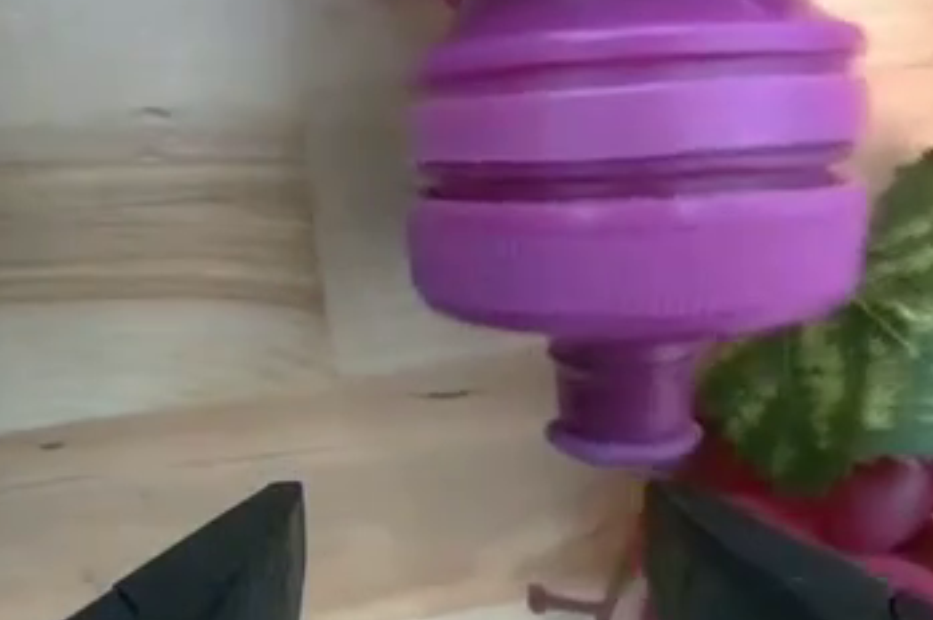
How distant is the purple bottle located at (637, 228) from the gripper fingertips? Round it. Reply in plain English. The distance from the fingertips to the purple bottle located at (637, 228) is 2 inches.
